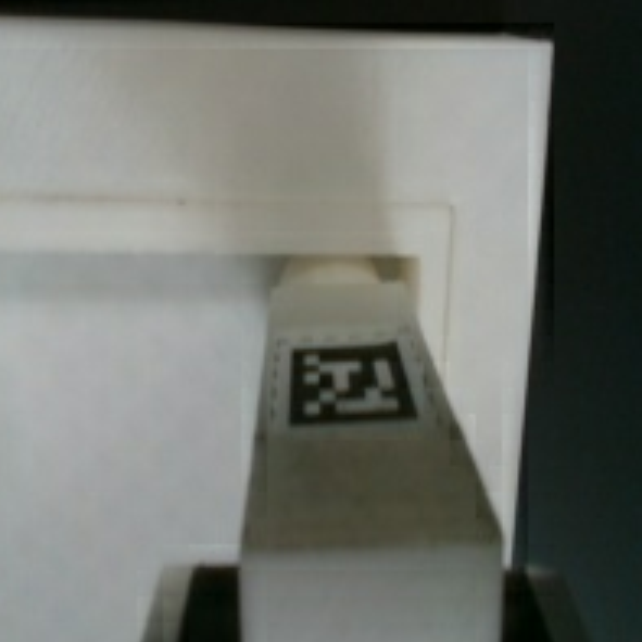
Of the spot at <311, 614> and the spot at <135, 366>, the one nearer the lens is the spot at <311, 614>.
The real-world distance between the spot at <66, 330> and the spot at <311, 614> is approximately 111 mm.
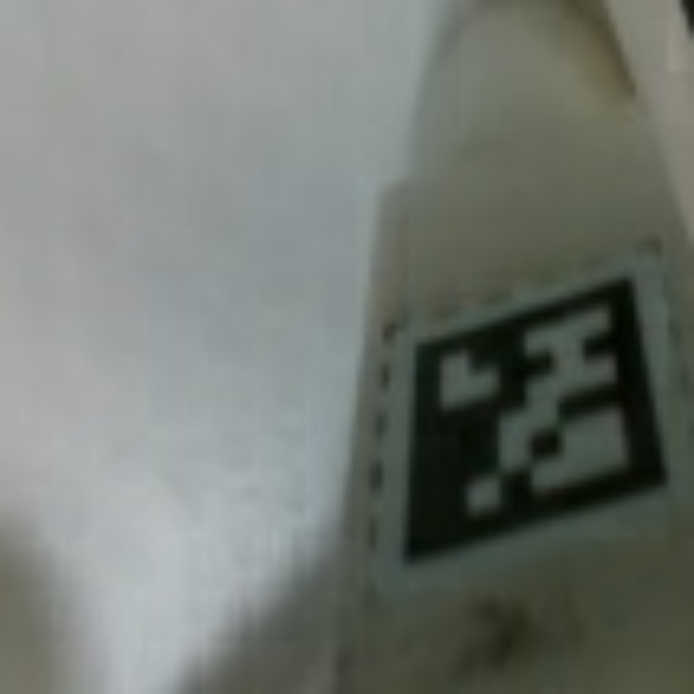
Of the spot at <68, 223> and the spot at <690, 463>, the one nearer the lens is the spot at <690, 463>.
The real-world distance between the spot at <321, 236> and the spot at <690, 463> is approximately 76 mm.
